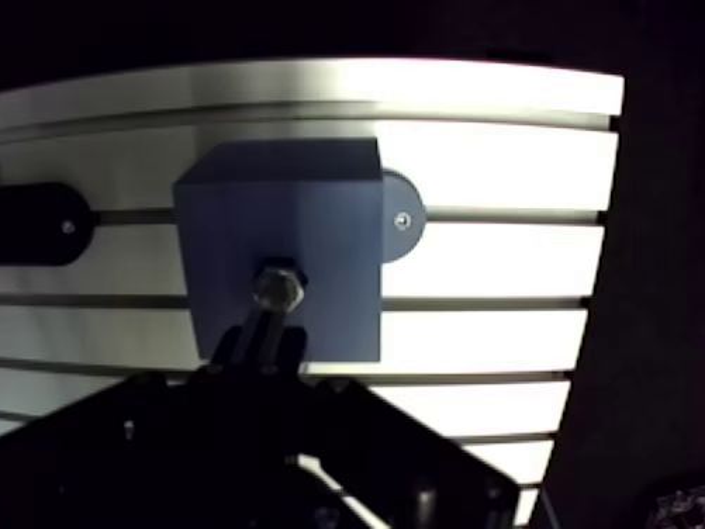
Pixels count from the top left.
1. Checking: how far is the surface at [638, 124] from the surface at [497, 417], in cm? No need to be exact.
113 cm
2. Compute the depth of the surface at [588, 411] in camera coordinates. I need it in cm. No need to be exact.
153 cm
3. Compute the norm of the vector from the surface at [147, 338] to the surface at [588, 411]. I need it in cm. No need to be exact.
156 cm
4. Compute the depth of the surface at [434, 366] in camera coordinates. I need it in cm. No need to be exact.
30 cm
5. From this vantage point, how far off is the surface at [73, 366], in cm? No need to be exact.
31 cm
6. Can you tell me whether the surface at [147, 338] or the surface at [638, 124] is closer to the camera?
the surface at [147, 338]
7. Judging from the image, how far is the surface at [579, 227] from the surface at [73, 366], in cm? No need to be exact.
31 cm
